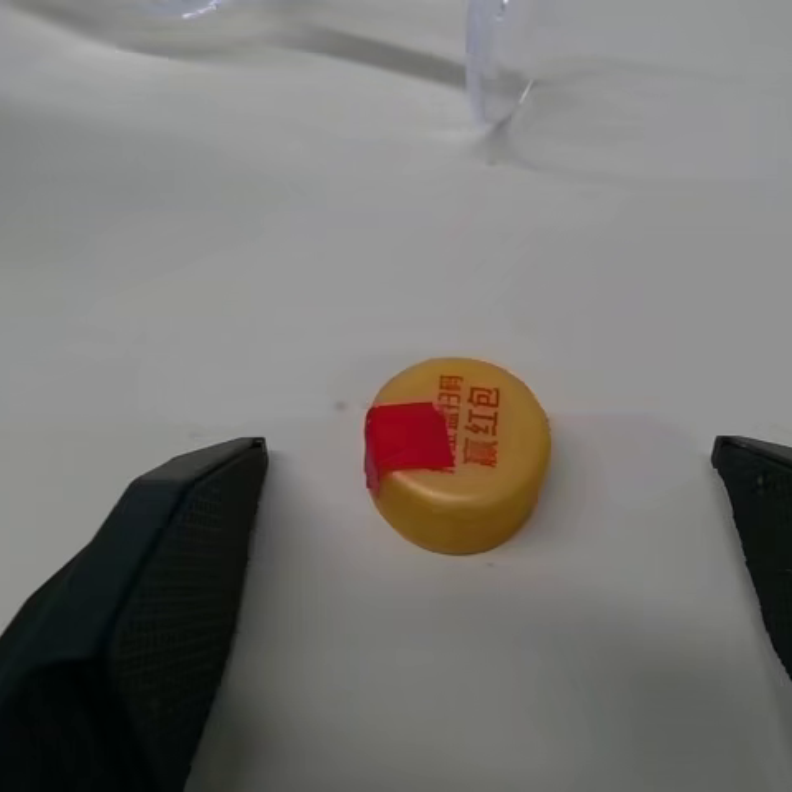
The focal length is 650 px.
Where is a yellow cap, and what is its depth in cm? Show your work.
Position in the image: (462, 510)
Edge pixels: (460, 358), (464, 553)
Apparent span = √((464 − 460)² + (553 − 358)²) = 195 px
True span ≈ 3.0 cm
Distance from the camera = focal length × true span / apparent span = 650 × 3.0 / 195 = 10.0 cm
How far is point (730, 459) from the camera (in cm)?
9.4
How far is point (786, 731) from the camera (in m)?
0.09
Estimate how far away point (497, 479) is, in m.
0.09
